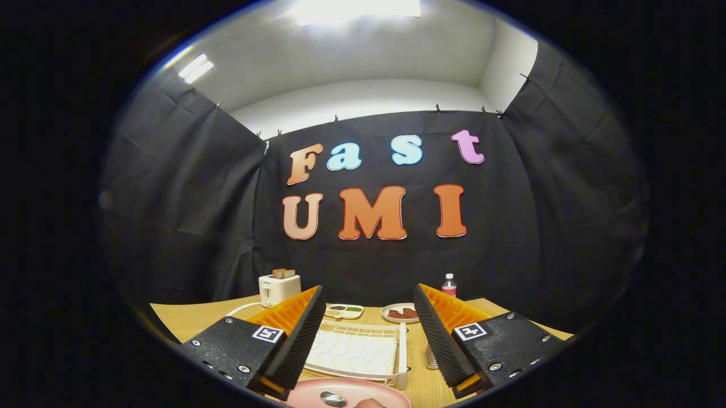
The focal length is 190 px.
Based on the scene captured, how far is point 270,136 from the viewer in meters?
1.34

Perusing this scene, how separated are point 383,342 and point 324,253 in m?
0.64

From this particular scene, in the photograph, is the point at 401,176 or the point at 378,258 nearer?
the point at 378,258

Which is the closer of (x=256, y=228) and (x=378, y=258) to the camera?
(x=378, y=258)

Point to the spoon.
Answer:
(333,398)

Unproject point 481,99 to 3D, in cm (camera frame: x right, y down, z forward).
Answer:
(123.4, -140.2, 136.8)

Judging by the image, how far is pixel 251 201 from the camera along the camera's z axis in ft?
3.53

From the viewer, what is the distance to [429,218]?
0.86m

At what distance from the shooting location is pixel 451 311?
93mm

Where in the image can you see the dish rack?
[358,351]

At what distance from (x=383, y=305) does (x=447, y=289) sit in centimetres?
34.9

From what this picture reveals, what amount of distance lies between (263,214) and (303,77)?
1.89 m

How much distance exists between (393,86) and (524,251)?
6.637 feet

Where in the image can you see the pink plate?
[392,395]

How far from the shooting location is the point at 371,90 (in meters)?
1.54

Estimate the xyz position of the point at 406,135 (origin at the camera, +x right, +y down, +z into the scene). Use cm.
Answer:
(22.9, -53.3, 103.0)

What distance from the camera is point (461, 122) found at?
3.245ft

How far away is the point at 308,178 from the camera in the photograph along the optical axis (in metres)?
1.08

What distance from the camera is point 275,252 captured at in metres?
0.99

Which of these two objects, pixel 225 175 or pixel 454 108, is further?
pixel 454 108
